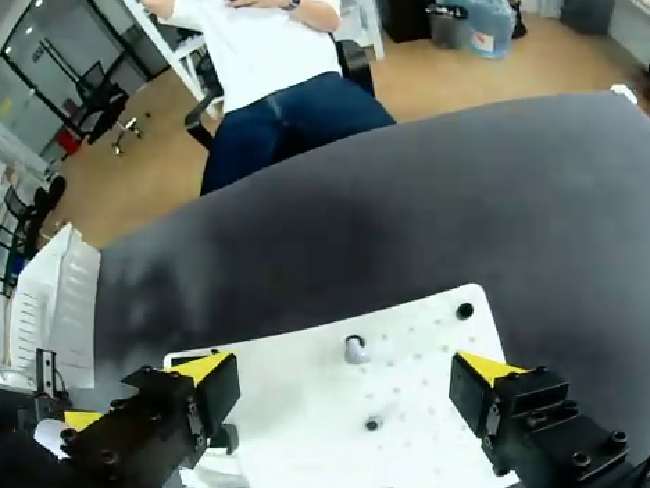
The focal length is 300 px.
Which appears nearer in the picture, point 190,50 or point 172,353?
point 172,353

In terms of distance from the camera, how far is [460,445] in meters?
0.150

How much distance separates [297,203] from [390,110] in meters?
1.263

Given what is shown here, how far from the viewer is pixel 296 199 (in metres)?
0.288

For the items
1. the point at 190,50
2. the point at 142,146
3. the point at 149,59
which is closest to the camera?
the point at 190,50

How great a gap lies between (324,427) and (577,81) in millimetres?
2082

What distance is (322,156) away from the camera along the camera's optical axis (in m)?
0.302

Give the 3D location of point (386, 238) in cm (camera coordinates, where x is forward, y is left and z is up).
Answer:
(24.0, -5.1, 0.5)

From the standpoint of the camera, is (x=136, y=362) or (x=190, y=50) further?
(x=190, y=50)

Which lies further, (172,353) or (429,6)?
(429,6)

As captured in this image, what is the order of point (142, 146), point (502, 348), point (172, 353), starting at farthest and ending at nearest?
point (142, 146) → point (172, 353) → point (502, 348)

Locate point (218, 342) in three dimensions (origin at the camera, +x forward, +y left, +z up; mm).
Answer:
(250, 100, -90)

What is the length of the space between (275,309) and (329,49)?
884mm

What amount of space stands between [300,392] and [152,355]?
18.9 cm

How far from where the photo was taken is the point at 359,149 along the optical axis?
291mm

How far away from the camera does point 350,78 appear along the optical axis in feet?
2.432

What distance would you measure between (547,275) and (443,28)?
1.840m

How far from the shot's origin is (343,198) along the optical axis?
270 millimetres

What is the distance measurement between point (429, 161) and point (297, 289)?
0.169 metres

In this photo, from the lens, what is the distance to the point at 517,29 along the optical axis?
50.56 inches

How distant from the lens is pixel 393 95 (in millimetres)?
1377

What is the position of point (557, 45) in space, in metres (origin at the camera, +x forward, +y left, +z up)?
(1.236, -1.609, 1.483)

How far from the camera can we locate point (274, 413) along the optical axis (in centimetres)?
20.0
